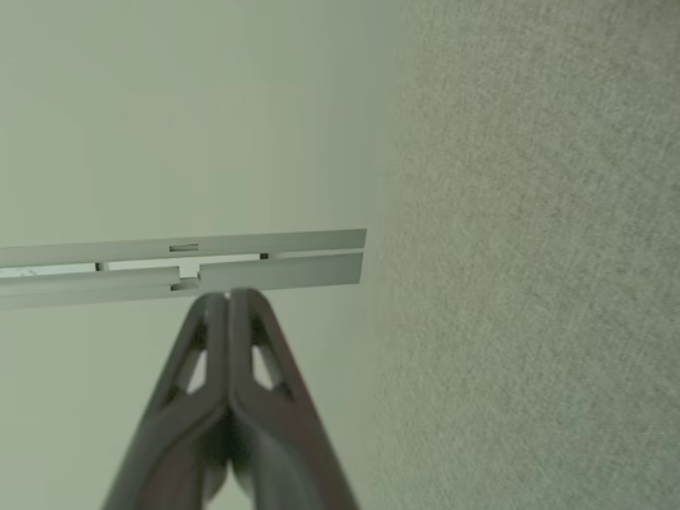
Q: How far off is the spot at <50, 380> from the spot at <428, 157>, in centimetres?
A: 62.9 centimetres
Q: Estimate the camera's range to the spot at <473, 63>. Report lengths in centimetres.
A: 27.6 centimetres
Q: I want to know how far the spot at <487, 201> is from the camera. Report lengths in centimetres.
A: 26.7 centimetres
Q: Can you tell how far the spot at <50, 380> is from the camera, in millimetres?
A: 754 millimetres
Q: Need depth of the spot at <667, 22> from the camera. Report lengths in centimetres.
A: 17.8 centimetres
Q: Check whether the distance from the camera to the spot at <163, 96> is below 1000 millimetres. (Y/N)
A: Y
